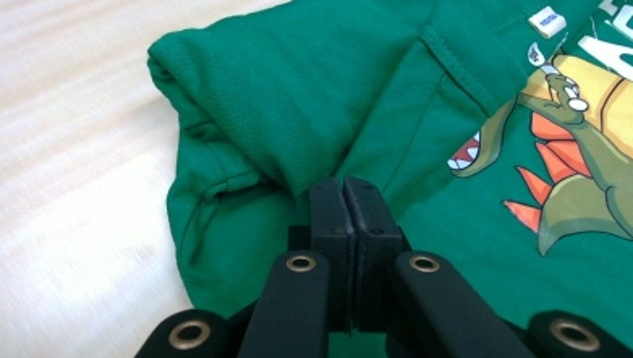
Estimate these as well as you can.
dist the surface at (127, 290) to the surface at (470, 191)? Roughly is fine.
11 centimeters

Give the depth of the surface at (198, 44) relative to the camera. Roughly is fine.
11 centimeters

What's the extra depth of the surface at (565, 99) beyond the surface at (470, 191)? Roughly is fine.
3 centimeters

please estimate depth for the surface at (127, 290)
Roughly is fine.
10 centimeters

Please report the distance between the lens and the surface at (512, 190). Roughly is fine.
12 centimeters

